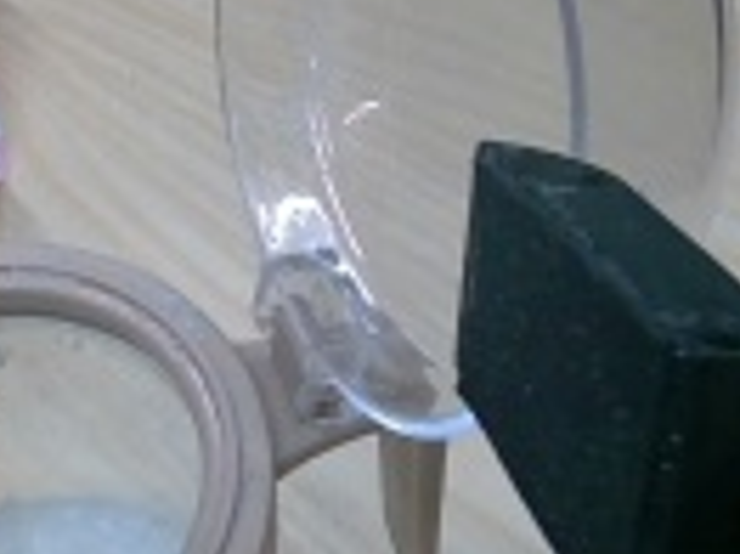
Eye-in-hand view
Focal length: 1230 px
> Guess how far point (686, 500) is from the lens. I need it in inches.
3.0 inches.
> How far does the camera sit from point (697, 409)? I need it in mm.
75 millimetres.
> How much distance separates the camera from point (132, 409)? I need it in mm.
184 millimetres.
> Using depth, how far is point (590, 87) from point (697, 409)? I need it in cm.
2.9 centimetres.
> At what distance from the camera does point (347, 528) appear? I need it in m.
0.265 metres.
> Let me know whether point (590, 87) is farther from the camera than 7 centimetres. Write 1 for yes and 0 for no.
1
